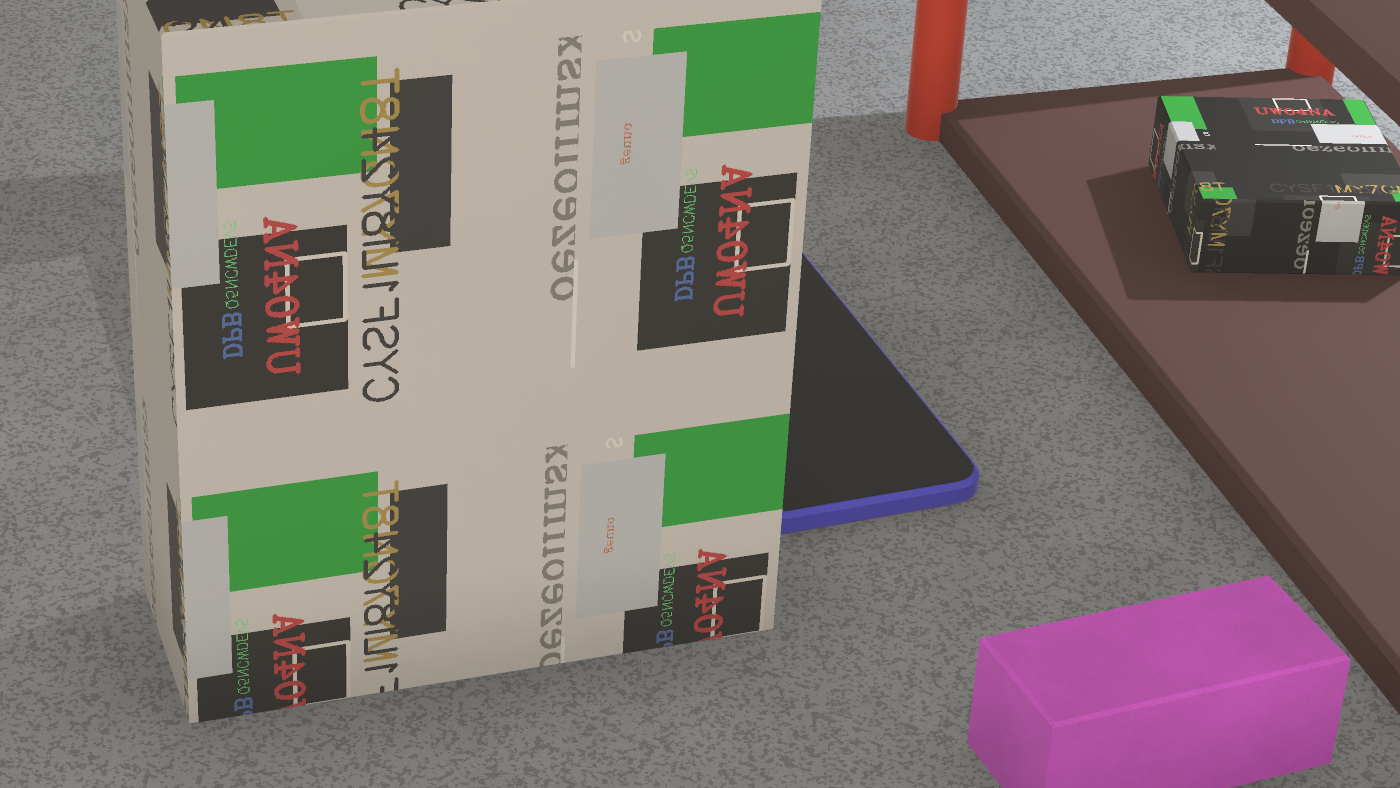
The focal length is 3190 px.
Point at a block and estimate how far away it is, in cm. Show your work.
Position in the image: (1161, 694)
Endpoints: (967, 742), (1350, 659)
Span in pixels = sqrt((1350 - 967)^2 + (742 - 659)^2) = 392 px
Actual span: about 10.5 cm
Distance = focal length * actual span / span in pixels = 3190 * 10.5 / 392 = 85.4 cm
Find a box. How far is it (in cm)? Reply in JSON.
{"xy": [1277, 185], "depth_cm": 107.6}
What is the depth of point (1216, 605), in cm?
86.7
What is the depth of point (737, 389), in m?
0.86
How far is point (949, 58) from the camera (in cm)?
116.2
